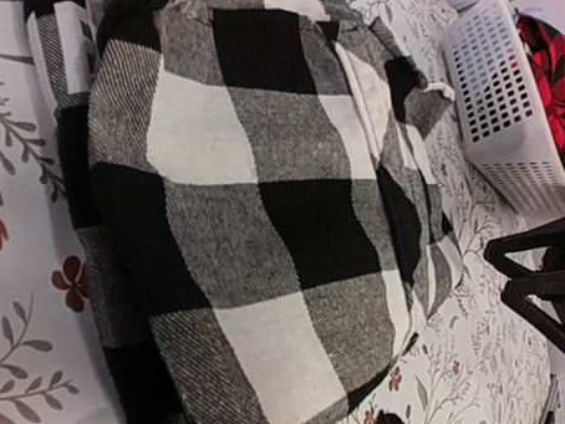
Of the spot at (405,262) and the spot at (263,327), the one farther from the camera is the spot at (405,262).
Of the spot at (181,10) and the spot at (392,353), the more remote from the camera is the spot at (392,353).
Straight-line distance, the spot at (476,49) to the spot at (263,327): 0.455 m.
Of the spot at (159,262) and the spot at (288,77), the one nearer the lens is the spot at (159,262).
